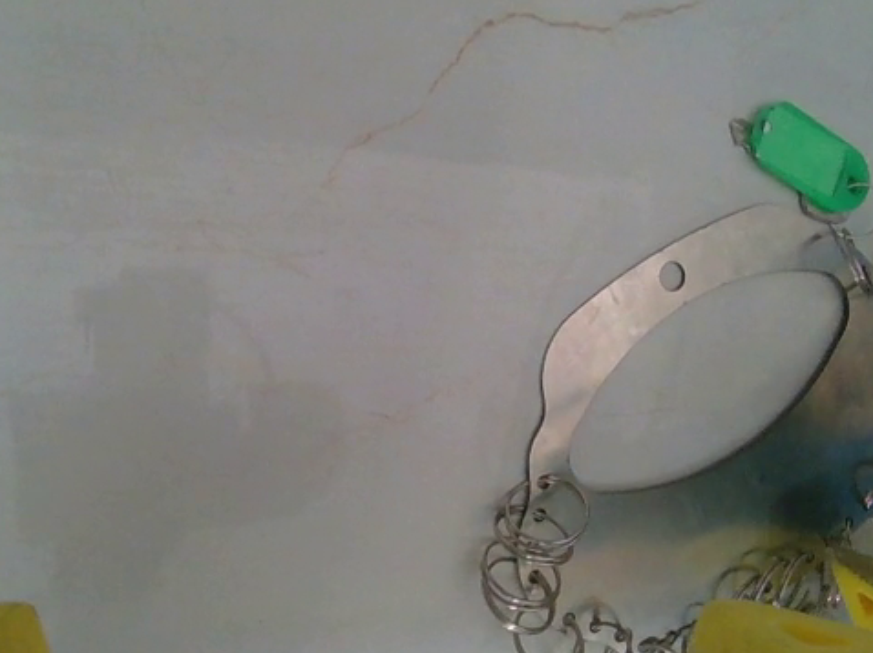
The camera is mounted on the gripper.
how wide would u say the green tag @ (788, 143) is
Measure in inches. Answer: Around 0.9in, I'd say.
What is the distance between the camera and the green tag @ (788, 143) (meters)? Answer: About 0.222m.
